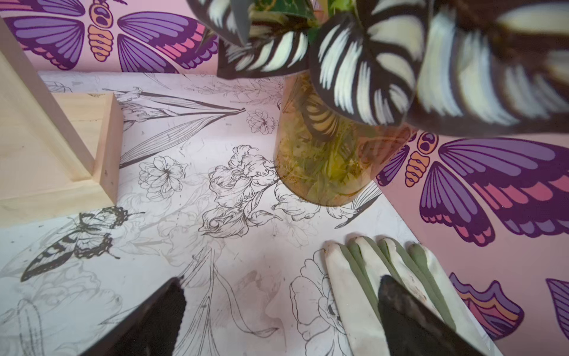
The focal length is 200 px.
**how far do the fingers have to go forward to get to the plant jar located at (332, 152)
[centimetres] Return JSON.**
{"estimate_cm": 13.6}

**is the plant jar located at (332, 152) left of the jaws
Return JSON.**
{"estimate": false}

